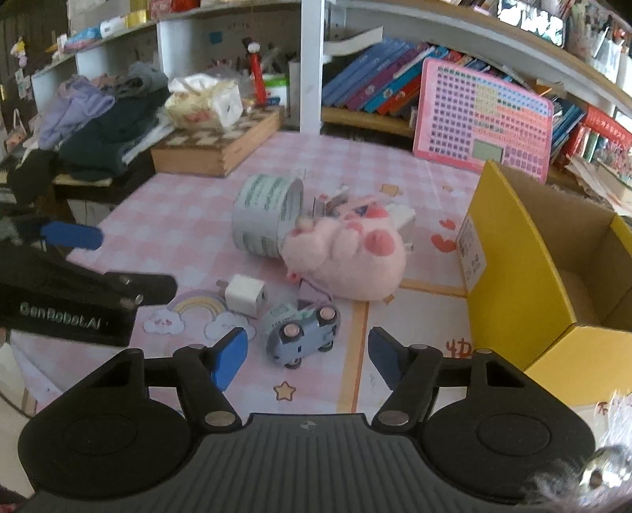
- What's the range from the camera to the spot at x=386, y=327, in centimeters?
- ~24.7 centimeters
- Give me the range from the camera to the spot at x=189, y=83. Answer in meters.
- ~0.431 meters
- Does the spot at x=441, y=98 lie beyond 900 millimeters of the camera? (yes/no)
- No
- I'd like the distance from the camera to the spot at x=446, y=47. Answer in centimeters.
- ~44.4 centimeters
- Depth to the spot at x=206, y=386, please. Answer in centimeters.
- ~6.7 centimeters
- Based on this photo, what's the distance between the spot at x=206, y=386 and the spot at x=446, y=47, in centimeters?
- ~69.4 centimeters
